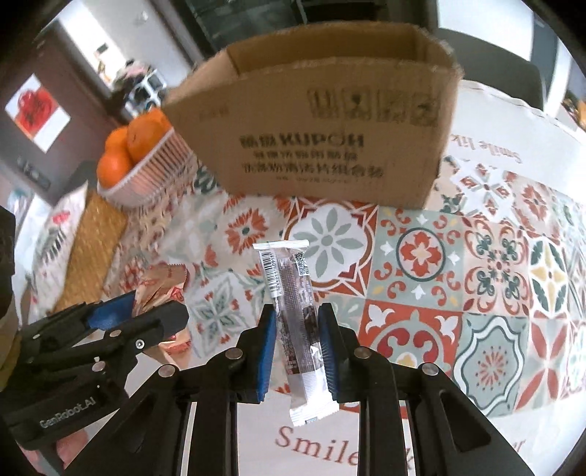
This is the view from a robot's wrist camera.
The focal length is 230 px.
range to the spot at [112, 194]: 28cm.
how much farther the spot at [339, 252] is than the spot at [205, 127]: 5cm.
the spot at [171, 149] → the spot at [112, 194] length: 13cm.
